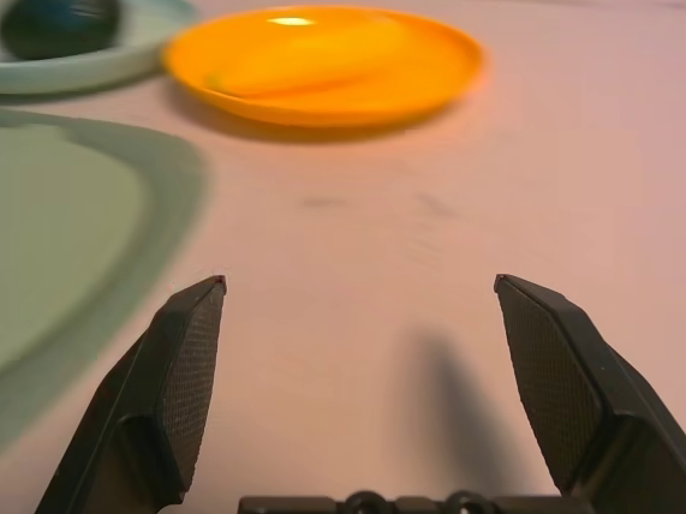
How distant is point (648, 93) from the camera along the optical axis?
0.300m

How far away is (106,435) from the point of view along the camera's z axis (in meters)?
0.071

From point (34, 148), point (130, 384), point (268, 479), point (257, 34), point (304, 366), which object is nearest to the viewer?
point (130, 384)

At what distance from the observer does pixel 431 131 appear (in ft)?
0.852

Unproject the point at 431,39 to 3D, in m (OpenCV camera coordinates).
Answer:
(0.059, -0.146, 0.319)

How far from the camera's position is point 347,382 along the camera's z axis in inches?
5.73

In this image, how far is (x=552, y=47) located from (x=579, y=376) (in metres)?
0.339

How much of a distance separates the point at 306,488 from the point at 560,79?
299 mm

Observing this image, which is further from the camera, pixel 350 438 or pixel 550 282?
pixel 550 282

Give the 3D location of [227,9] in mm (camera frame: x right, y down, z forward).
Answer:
(-103, -221, 418)

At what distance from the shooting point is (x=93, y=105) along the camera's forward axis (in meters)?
0.263

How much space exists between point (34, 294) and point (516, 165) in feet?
0.709

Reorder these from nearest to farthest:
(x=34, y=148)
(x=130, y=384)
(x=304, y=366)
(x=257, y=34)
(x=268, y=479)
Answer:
1. (x=130, y=384)
2. (x=268, y=479)
3. (x=304, y=366)
4. (x=34, y=148)
5. (x=257, y=34)

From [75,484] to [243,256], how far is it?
0.123 m

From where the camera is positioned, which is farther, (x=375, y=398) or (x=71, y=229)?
(x=71, y=229)

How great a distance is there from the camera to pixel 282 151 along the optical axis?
0.784 feet

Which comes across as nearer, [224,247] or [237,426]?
[237,426]

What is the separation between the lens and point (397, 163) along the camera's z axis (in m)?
0.235

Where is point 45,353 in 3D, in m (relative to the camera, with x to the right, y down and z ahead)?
(-0.093, 0.030, 0.142)

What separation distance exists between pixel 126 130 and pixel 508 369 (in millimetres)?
214

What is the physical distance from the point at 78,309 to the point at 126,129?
125 mm

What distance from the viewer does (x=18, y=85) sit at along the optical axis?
25.9 centimetres

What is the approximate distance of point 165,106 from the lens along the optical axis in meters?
0.267
